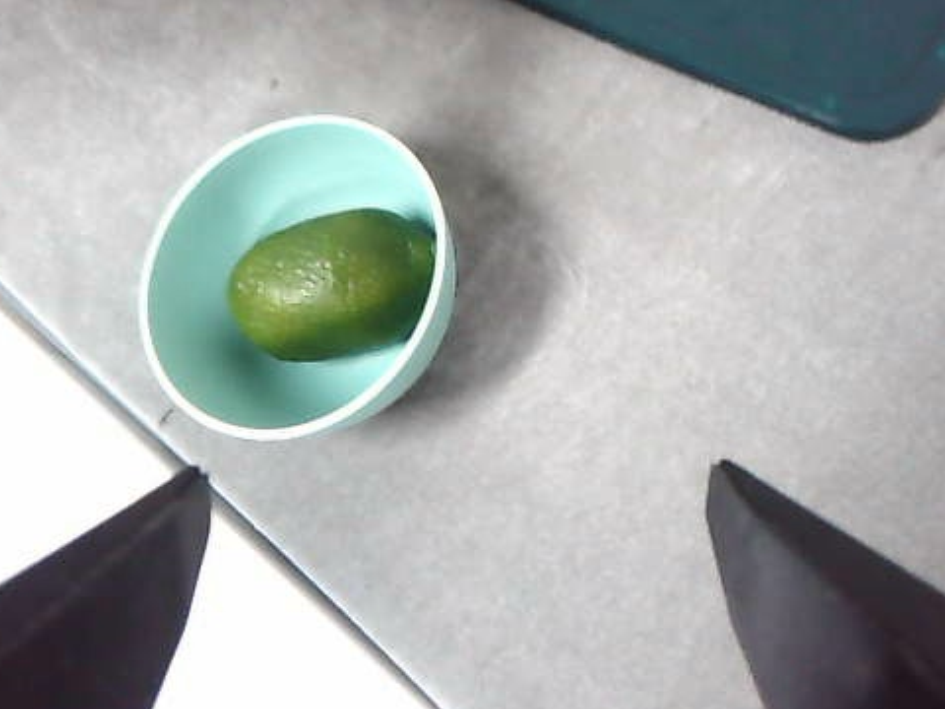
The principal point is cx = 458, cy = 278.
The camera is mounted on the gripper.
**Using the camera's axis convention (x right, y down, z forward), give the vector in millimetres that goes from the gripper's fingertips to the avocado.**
[-44, -28, 184]

